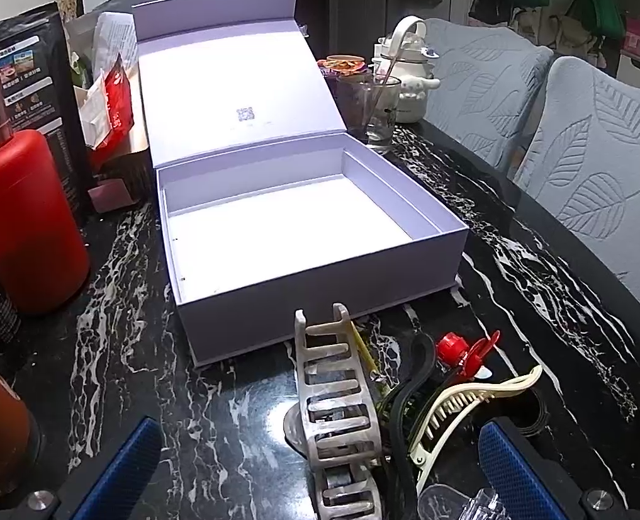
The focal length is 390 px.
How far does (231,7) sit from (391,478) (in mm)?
556

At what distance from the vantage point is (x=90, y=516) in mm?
58

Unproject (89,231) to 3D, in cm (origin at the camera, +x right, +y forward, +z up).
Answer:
(-26.8, 39.4, 4.0)

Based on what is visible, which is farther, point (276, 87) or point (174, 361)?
point (276, 87)

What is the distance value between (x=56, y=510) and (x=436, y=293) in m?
0.301

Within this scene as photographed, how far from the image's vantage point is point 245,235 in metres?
0.370

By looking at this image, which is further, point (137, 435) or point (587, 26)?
point (587, 26)

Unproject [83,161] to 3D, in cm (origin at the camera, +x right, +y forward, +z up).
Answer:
(-26.8, 37.4, 12.0)

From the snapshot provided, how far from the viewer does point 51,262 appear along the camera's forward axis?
0.277 meters

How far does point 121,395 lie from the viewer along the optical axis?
231 millimetres

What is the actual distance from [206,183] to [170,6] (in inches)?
10.35

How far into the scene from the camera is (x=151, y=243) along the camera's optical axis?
37.1 cm

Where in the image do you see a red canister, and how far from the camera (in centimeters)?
(18,218), 23.7 centimeters

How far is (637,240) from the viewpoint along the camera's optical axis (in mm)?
397

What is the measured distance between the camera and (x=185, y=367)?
25.2cm

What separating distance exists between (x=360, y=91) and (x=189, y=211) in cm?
26.6

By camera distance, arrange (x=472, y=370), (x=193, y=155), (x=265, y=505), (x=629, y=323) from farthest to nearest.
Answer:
(x=193, y=155) → (x=629, y=323) → (x=472, y=370) → (x=265, y=505)

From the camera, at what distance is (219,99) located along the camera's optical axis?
415 mm

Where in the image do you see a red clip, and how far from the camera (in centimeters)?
[465,349], 22.4 centimeters
